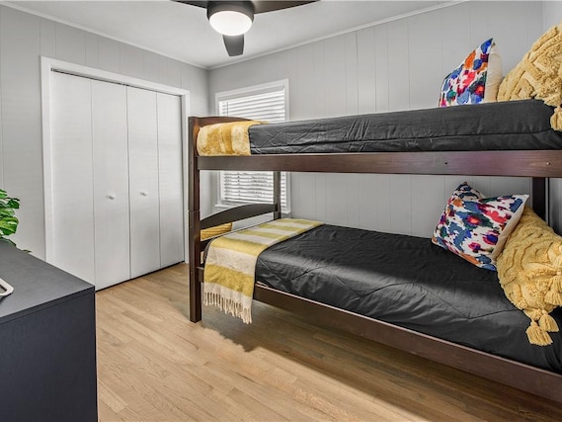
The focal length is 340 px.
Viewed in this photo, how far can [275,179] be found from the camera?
330cm

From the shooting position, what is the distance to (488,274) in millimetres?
1646

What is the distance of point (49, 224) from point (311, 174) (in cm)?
227

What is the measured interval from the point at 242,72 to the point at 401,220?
7.54 feet

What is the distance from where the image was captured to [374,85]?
280 centimetres

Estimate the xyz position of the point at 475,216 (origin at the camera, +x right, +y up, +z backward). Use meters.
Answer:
(1.09, -0.03, -1.87)

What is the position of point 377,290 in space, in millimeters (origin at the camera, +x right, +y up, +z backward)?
(480, -391, -1653)

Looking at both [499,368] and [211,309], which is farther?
[211,309]

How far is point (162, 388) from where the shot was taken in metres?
1.77

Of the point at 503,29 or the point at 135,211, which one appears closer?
the point at 503,29

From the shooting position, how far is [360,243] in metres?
2.37

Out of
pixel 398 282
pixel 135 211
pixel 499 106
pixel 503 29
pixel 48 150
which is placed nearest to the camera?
pixel 499 106

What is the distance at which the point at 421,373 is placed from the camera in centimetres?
186

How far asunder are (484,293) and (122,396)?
1795 mm

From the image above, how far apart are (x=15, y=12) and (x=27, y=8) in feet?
0.28

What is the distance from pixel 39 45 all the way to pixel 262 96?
1913 mm

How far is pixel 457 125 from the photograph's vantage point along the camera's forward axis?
4.44 feet

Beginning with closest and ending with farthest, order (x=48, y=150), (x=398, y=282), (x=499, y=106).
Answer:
(x=499, y=106) < (x=398, y=282) < (x=48, y=150)

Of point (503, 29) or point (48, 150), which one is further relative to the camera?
point (48, 150)

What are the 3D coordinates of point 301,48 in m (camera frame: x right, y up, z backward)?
(0.20, 1.54, -3.19)

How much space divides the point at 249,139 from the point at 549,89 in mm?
1466

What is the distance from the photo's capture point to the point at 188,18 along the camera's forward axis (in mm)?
2617

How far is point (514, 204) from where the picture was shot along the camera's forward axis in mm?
1762
